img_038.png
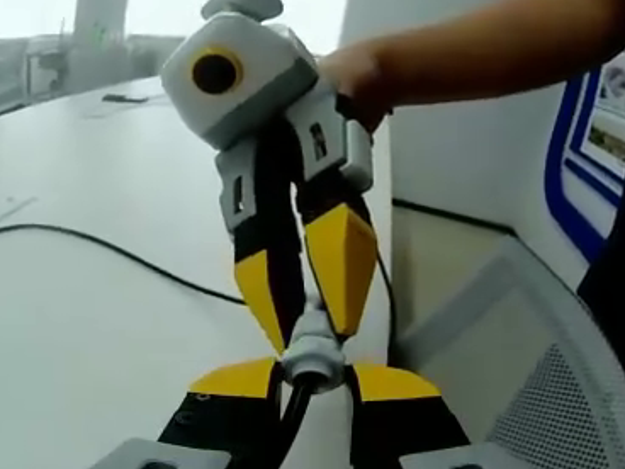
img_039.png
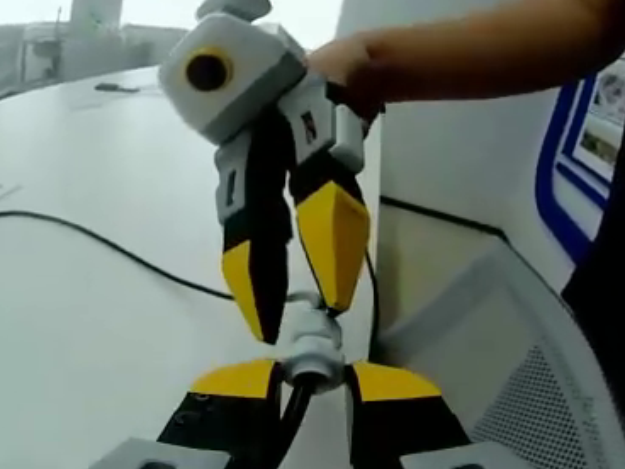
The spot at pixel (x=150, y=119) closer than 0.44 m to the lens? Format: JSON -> {"estimate": false}
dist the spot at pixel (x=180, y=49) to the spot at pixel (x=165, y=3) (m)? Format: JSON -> {"estimate_m": 2.70}
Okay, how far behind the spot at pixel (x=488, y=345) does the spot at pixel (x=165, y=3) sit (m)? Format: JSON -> {"estimate_m": 1.83}
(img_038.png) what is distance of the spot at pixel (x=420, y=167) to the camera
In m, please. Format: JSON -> {"estimate_m": 2.32}
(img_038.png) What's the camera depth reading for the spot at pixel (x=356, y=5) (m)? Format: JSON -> {"estimate_m": 1.87}
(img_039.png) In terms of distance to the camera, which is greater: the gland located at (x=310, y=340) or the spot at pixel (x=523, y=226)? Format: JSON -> {"estimate": "spot at pixel (x=523, y=226)"}
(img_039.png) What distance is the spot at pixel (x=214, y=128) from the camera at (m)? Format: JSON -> {"estimate_m": 0.20}
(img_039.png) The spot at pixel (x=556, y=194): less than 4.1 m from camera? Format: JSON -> {"estimate": true}
